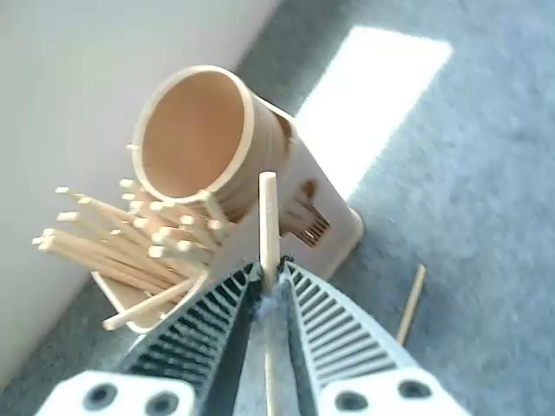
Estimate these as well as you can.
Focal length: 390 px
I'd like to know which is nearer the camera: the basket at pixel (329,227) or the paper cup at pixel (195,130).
The paper cup.
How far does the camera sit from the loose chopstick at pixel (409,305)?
About 308 mm.
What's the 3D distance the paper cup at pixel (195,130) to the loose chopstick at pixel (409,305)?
About 209 mm.
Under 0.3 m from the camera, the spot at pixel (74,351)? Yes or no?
No.
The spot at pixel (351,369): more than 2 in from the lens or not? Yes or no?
Yes.
